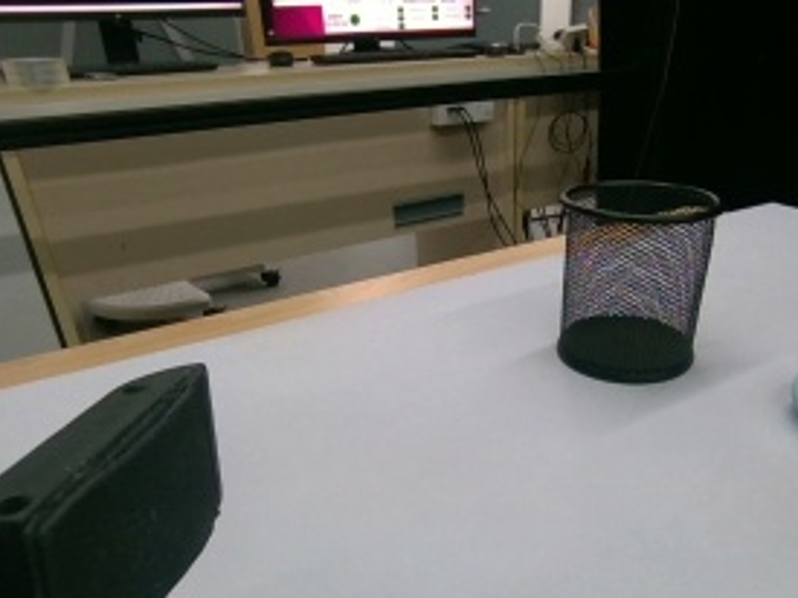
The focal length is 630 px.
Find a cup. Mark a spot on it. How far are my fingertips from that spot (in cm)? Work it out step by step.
Where the fingertips would meet: at (499, 389), depth ≈ 11.4 cm
Cup: at (636, 242), depth ≈ 32.7 cm
Forward = object depth - fingertip depth = 32.7 - 11.4 = 21.3 cm
Right of the fingertips ≈ 9.0 cm
Down from the fingertips ≈ -6.2 cm
Total distance = √(forward² + right² + down²) = √(21.3² + 9.0² + (-6.2)²) = 23.9 cm
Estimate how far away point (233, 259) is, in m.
1.49
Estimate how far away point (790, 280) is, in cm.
50.3
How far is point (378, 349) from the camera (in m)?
0.42
